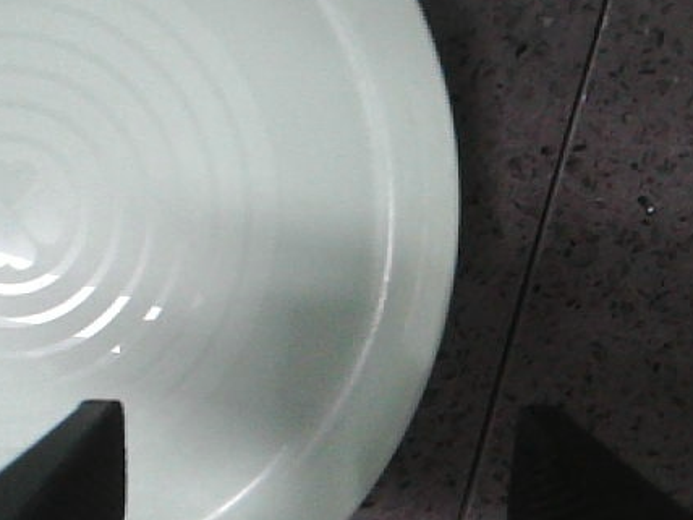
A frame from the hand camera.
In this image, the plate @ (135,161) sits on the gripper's left.
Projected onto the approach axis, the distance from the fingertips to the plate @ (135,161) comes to 5.5 centimeters.
